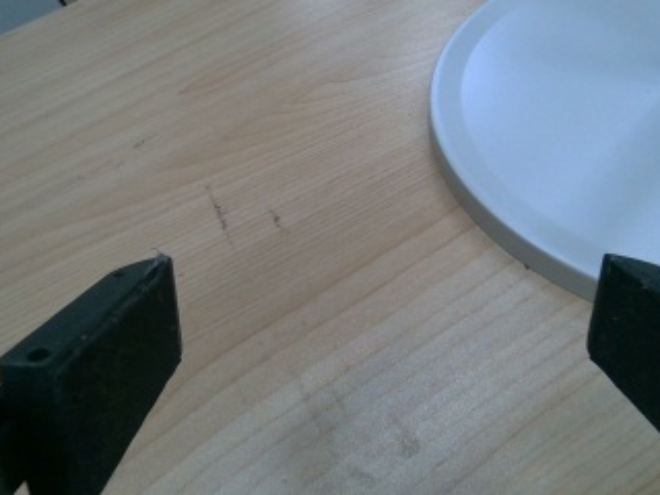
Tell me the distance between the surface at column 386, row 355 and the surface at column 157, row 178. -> The estimated distance from the surface at column 157, row 178 to the surface at column 386, row 355 is 14.2 cm.
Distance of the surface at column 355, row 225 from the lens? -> Along the camera's viewing axis, the surface at column 355, row 225 is 17.8 cm out.
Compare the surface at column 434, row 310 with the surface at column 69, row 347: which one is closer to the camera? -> Between the surface at column 69, row 347 and the surface at column 434, row 310, the nearer to the camera turns out to be the surface at column 69, row 347.
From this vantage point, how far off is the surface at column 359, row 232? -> The z-distance from the camera to the surface at column 359, row 232 is 17.6 cm.
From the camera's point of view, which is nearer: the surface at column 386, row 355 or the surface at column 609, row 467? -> The surface at column 386, row 355 and the surface at column 609, row 467 differ in depth, and the closer of them is the surface at column 609, row 467.
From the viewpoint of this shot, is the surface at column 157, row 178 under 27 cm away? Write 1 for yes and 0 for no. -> 1
